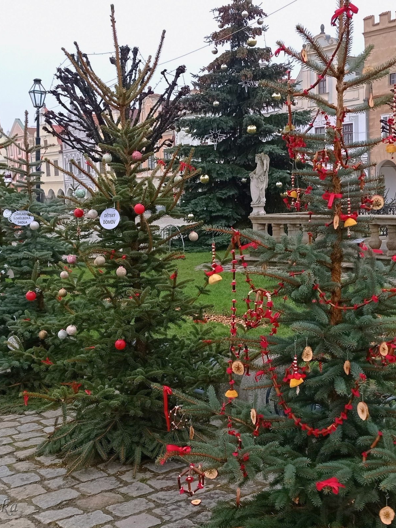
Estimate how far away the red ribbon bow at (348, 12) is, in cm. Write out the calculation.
Edges: (330, 22), (358, 9)
Real size: about 16.2 cm
Size in the image = sqrt((358 - 330)^2 + (22 - 9)^2) = 31 px
Focal length: about 660 px
Depth = focal length * real size / size in the image = 660 * 16.2 / 31 = 344.9 cm
